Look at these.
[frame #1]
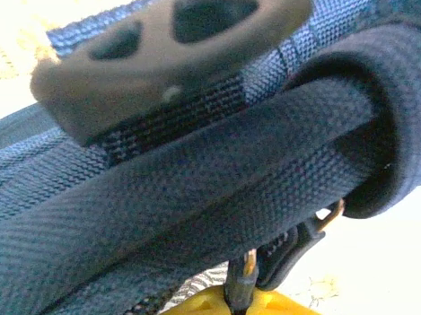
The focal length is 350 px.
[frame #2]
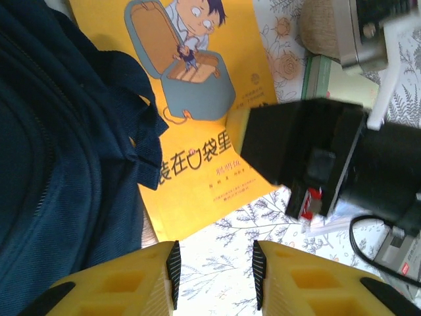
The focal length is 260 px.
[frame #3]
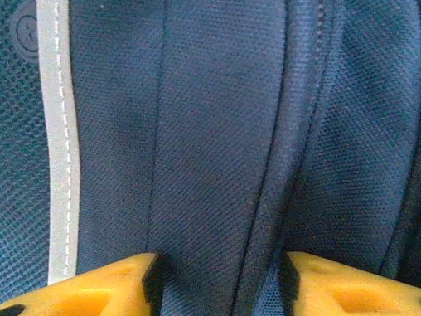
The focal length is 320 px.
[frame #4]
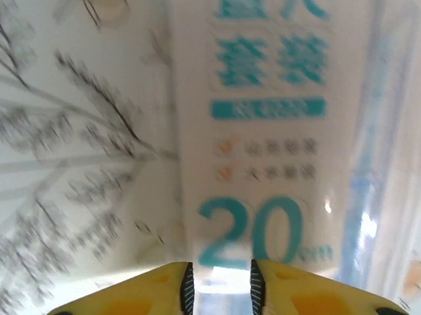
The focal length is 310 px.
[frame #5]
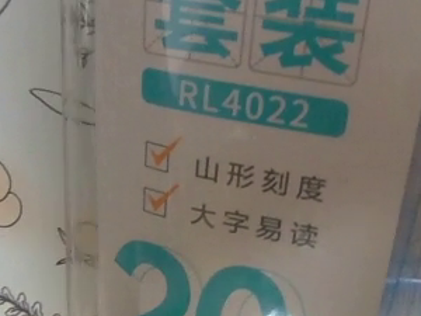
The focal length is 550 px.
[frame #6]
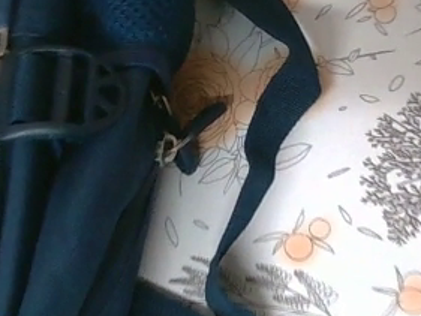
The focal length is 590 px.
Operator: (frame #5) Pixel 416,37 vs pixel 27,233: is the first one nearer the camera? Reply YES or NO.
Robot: YES.
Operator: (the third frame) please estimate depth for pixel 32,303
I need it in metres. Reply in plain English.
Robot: The image puts pixel 32,303 at a depth of 0.066 m.
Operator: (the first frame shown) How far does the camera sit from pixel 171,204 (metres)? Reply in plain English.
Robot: Along the camera's viewing axis, pixel 171,204 is 0.052 m out.
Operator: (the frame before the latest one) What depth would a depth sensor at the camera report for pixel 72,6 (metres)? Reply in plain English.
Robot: The distance from the camera to pixel 72,6 is 0.086 m.
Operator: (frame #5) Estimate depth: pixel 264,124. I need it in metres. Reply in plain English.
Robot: The distance from the camera to pixel 264,124 is 0.075 m.
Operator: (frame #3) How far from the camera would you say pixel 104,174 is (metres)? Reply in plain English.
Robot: Pixel 104,174 appears at a camera distance of 0.105 m.
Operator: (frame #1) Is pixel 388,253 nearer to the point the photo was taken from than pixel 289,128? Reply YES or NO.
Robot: NO.
